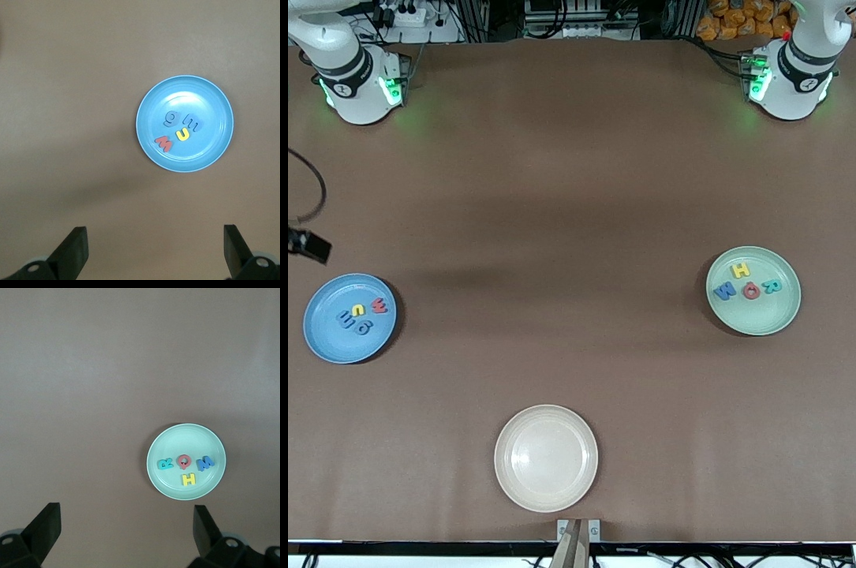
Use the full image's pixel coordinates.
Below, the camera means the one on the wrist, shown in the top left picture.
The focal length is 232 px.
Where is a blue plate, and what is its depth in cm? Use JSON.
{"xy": [189, 96], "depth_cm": 47.4}
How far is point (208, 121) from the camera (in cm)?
48.6
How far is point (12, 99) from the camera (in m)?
0.468
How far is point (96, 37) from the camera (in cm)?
45.2
